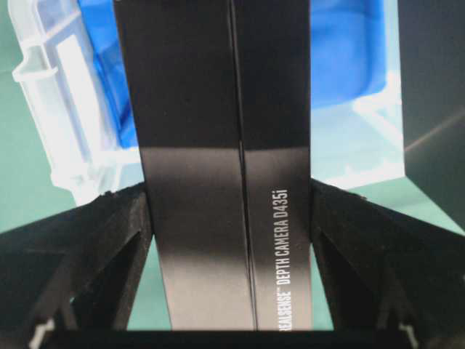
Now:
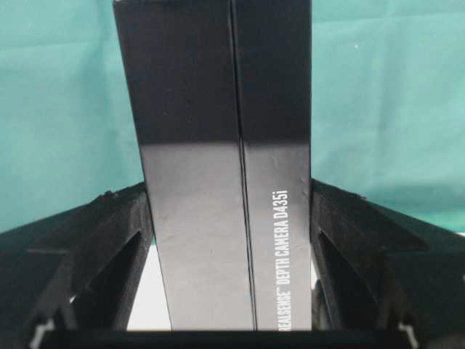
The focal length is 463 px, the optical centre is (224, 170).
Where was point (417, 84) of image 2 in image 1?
hidden
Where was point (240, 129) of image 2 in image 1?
moved
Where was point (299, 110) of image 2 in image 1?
moved
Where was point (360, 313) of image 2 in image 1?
on the gripper
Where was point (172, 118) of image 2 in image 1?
moved
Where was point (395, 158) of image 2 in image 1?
hidden
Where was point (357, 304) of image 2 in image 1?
on the gripper
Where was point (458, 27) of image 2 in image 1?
hidden
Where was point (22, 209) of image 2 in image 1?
out of view
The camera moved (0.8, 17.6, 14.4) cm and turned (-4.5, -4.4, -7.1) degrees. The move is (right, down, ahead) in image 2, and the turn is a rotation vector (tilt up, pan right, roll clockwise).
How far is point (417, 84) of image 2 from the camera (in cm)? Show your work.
In image 1: hidden, so can't triangulate
Depth by eye ≈ 44.7 cm
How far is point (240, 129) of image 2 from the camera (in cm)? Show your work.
In image 1: it moved, so can't triangulate
Depth by eye ≈ 14.4 cm
